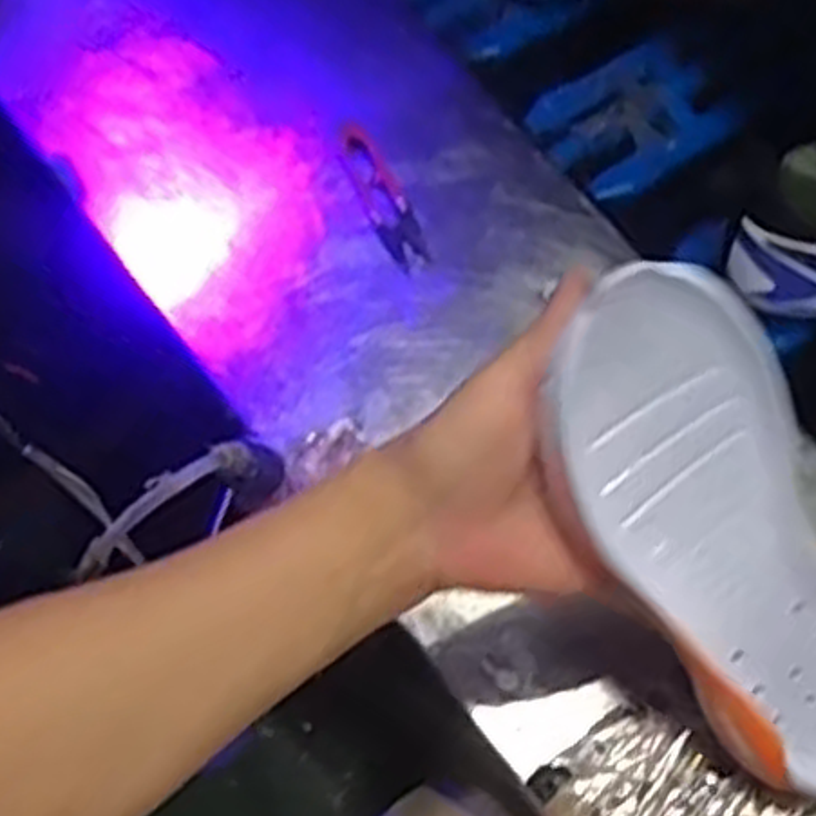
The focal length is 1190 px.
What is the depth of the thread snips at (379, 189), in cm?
68.1
